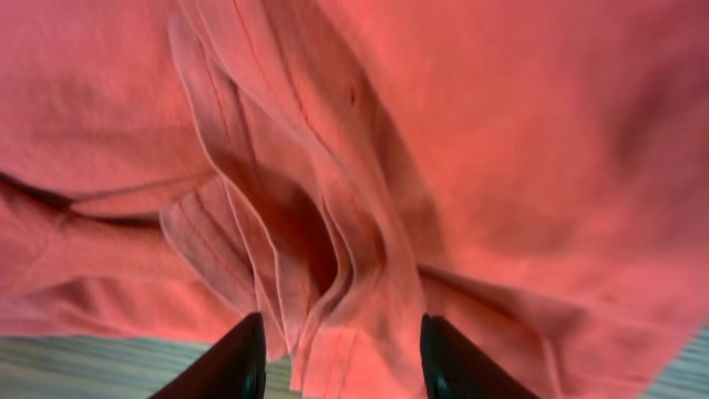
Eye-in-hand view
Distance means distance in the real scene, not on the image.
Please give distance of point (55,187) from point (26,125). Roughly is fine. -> 24mm.
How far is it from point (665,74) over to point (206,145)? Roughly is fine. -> 149mm.
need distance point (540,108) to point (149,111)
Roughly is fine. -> 134mm.
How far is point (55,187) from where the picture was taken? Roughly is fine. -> 139mm.
